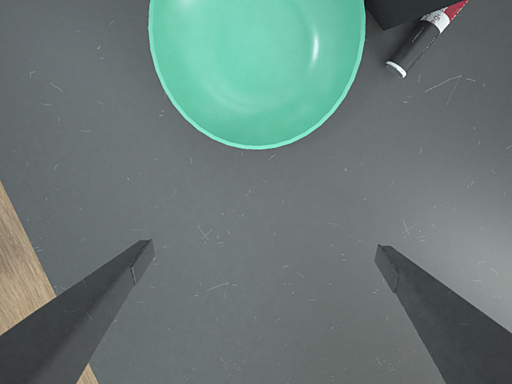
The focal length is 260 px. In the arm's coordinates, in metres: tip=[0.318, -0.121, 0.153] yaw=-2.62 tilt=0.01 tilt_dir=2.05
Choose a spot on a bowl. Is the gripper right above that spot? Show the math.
Bowl: pixel (257, 64)
Going straight down, the gripper lands at: (264, 162)
Offset right in the picture ≈ -0.009 m
Offset up in the picture ≈ 0.087 m
Picture right, in the arm's axes = (cos(yaw), sin(yaw)) = (cos(-2.62), sin(-2.62)) = (-0.867, -0.498)
Picture up, in the arm's axes = (-sin(yaw), cos(yaw)) = (0.498, -0.867)
Move = offset right * picture right + offset up * picture up = -0.009 * (-0.867, -0.498) + 0.087 * (0.498, -0.867) = (0.051, -0.071) m
New position = tip + move = (0.318, -0.121) + (0.051, -0.071) = (0.369, -0.192) m
Length of the move = sqrt(0.051^2 + (-0.071)^2) = 0.087 m
Lined up (within 0.02 m)? 0.087 >= 0.02, so no
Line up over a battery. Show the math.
Battery: pixel (421, 39)
Going straight down, the gripper lands at: (264, 162)
Offset right in the picture ≈ 0.115 m
Offset up in the picture ≈ 0.104 m
Picture right, in the arm's axes = (cos(yaw), sin(yaw)) = (cos(-2.62), sin(-2.62)) = (-0.867, -0.498)
Picture up, in the arm's axes = (-sin(yaw), cos(yaw)) = (0.498, -0.867)
Move = offset right * picture right + offset up * picture up = 0.115 * (-0.867, -0.498) + 0.104 * (0.498, -0.867) = (-0.048, -0.147) m
New position = tip + move = (0.318, -0.121) + (-0.048, -0.147) = (0.270, -0.268) m
Length of the move = sqrt((-0.048)^2 + (-0.147)^2) = 0.155 m
Lined up before moving (within 0.02 m)? 0.155 >= 0.02, so no
